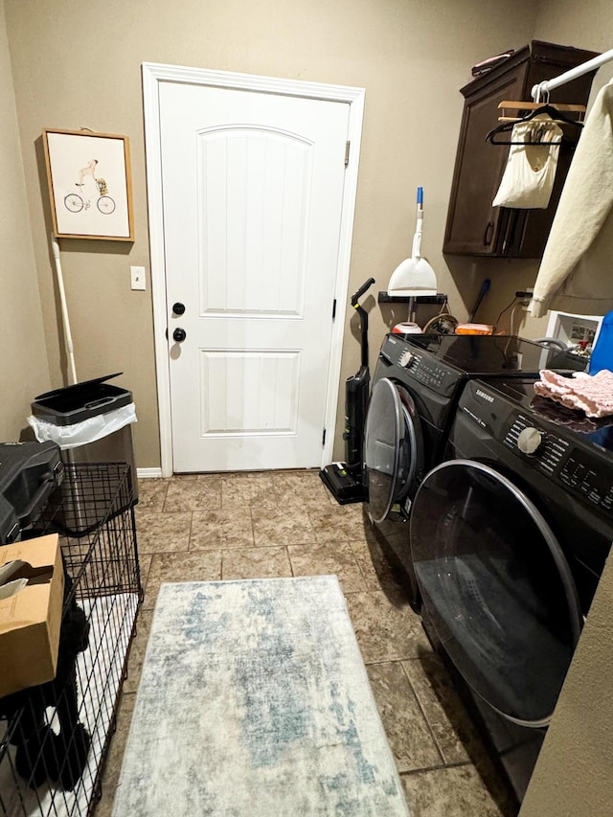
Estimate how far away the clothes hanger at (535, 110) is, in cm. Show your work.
Opposite edges: (497, 110), (586, 112)
Real size ≈ 32.0 cm
Apparent size = √((586 - 497)² + (112 - 110)²) = 89 px
Focal length ≈ 430 px
Distance from the camera = focal length × real size / apparent size = 430 × 32.0 / 89 = 154.6 cm
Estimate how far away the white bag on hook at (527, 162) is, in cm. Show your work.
Opposite edges: (544, 114), (518, 209)
Real size ≈ 36.0 cm
Apparent size = √((544 - 518)² + (209 - 114)²) = 98 px
Distance from the camera = focal length × real size / apparent size = 430 × 36.0 / 98 = 158.0 cm
